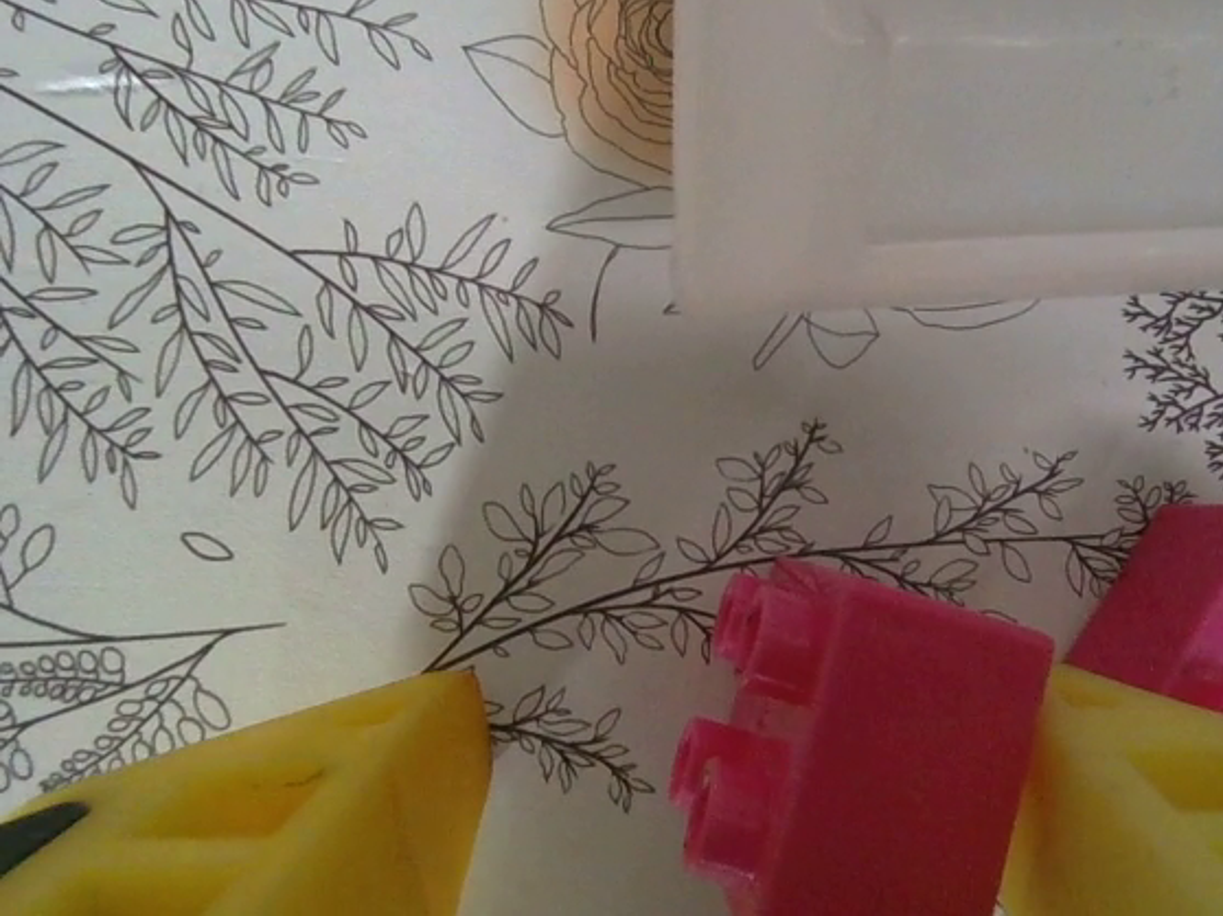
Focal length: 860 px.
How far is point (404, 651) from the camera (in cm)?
9.5
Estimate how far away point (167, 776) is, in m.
0.068
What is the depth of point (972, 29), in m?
0.063
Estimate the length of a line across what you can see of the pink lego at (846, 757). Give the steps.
Physical size ≈ 3.0 cm
Edge pixels: (696, 719), (1017, 802)
Size in pixels = √((1017 − 696)² + (802 − 719)²) = 332 px
